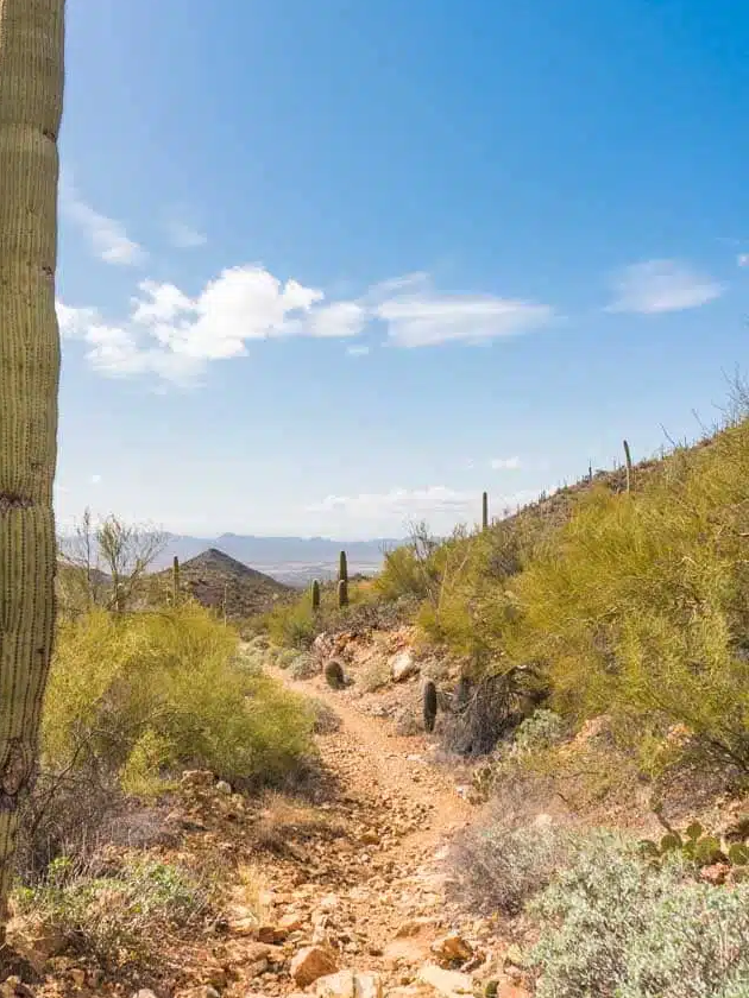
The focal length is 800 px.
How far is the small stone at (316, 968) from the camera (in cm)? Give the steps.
Opposite edges: (290, 976), (334, 952)
Real size ≈ 28.8 cm
Size in pixels = √((334 - 290)² + (976 - 952)²) = 50 px
Depth = focal length · real size / size in pixels = 800 · 28.8 / 50 = 460.8 cm
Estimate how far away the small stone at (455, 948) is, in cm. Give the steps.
Opposite edges: (431, 950), (474, 951)
Real size ≈ 25.4 cm
Size in pixels = √((474 - 431)² + (951 - 950)²) = 43 px
Depth = focal length · real size / size in pixels = 800 · 25.4 / 43 = 472.6 cm
